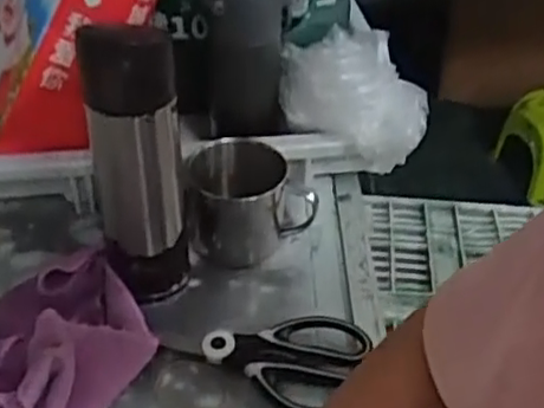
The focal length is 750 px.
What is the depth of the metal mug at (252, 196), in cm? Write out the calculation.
Edges: (186, 202), (319, 202)
Real size ~ 11.5 cm
Size in pixels = 319 - 186 = 133 px
Depth = focal length * real size / size in pixels = 750 * 11.5 / 133 = 64.8 cm
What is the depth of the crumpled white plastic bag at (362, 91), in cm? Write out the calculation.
Edges: (279, 101), (428, 102)
Real size ~ 13.5 cm
Size in pixels = sqrt((428 - 279)**2 + (102 - 101)**2) = 149 px
Depth = focal length * real size / size in pixels = 750 * 13.5 / 149 = 68.0 cm
